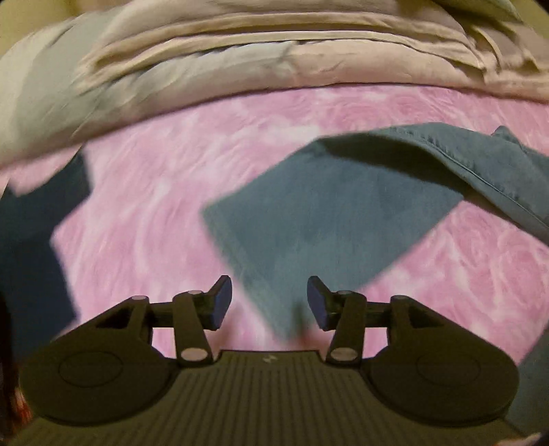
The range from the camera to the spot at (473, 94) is 34.8 cm.
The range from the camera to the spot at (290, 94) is 35.9 cm.
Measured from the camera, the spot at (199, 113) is 35.8 cm away.
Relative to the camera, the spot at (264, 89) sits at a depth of 36.7 cm.
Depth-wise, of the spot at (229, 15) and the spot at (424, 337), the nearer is the spot at (424, 337).
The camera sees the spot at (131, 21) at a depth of 26.0 cm.
